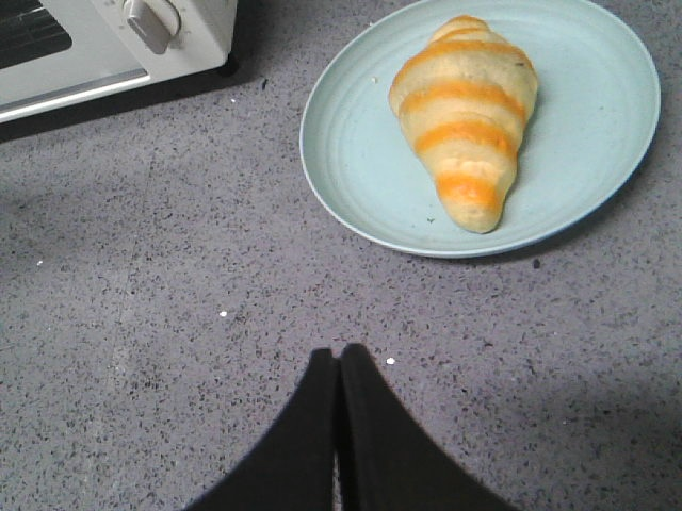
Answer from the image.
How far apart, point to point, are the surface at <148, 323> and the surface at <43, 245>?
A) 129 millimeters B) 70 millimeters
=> A
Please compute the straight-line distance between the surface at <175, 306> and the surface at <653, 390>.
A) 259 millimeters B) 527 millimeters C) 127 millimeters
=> A
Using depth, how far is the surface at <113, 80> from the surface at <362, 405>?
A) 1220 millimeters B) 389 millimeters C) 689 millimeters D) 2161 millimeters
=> B
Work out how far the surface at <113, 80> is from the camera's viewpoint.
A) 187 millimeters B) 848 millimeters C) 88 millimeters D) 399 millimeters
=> D
